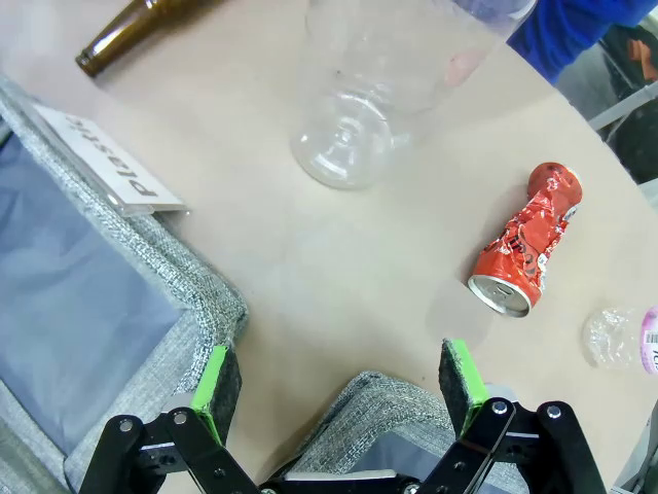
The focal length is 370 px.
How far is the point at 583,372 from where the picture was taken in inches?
11.23

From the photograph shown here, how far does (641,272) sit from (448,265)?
26.0cm

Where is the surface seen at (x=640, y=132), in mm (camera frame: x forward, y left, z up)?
(1047, -1226, 479)

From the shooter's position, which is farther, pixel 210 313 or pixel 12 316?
pixel 12 316

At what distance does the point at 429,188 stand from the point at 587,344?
21.7 centimetres

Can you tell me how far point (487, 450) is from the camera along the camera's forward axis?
0.079 m

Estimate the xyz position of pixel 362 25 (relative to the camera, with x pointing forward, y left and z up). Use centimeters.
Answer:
(29.1, -3.0, 20.5)

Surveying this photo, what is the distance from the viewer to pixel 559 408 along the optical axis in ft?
0.283

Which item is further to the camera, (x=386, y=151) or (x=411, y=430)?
(x=386, y=151)

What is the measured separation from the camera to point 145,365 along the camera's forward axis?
0.738 ft

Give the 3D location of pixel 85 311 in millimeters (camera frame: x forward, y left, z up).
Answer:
(225, 173, -41)

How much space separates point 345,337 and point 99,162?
199mm

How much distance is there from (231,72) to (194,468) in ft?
0.914

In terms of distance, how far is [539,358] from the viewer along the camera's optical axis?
0.278 m

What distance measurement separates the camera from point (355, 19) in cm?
29.1

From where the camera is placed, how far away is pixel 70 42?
0.249 metres

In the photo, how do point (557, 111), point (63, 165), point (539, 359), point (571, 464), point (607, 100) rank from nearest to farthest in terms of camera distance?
point (571, 464)
point (63, 165)
point (539, 359)
point (557, 111)
point (607, 100)

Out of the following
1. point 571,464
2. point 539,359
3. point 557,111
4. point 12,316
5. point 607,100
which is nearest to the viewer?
point 571,464

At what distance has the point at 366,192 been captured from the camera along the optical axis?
0.890ft

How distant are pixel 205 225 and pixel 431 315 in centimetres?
17.6

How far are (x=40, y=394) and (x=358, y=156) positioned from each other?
0.308 metres

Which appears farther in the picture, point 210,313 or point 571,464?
point 210,313

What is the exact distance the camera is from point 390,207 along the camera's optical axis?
273 mm
